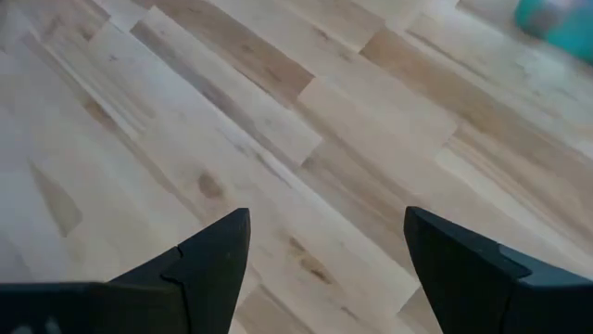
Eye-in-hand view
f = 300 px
1. Please report the distance between the lens and point <562, 107>. (Unit: centimetres) Round it. Just the number.
25
2. What's the range from the camera to point <232, 90>? (Unit: centimetres) Round it. Just the number.
32
3. Depth estimate for point <504, 73>, please. (Unit: centimetres) Round it. Just the number.
27
4. Guess how far point <362, 64> is from the lens. (Unit: centimetres) Round it. Just the number.
30
5. Tell me the distance from the camera to point <419, 65>. (Unit: centimetres) Round it. Just the number.
28
6. Find the depth of point <178, 253>. (Unit: centimetres) Round it. Just the number.
7
7. Given 10 cm, is point <506, 93> nearer the camera than that? Yes or no?
no
8. Tell me how far it is between point <419, 65> and point <562, 107>. (Unit: centimetres) Round it. Just the number.
12
